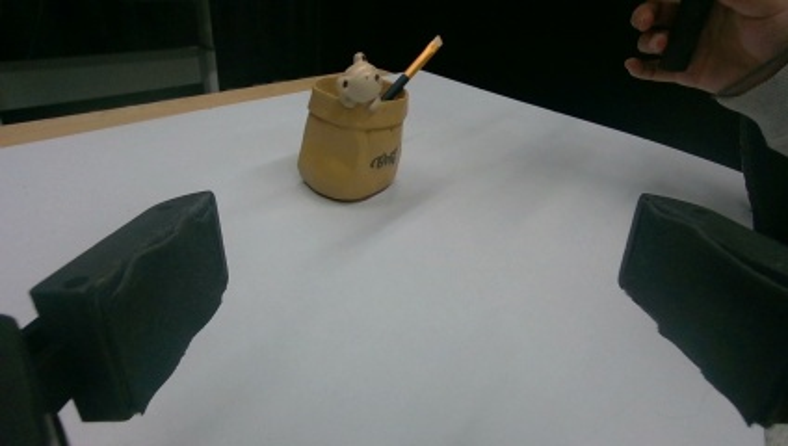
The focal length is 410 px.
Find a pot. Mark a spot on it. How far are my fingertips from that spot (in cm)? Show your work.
Where the fingertips would meet: at (411, 205), depth ≈ 10.8 cm
Pot: at (354, 140), depth ≈ 28.8 cm
Forward = object depth - fingertip depth = 28.8 - 10.8 = 18.0 cm
Right of the fingertips ≈ -3.3 cm
Down from the fingertips ≈ -5.4 cm
Distance = √(forward² + right² + down²) = √(18.0² + (-3.3)² + (-5.4)²) = 19.1 cm
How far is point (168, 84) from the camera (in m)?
1.67
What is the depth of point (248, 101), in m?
0.48
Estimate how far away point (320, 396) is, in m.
0.18
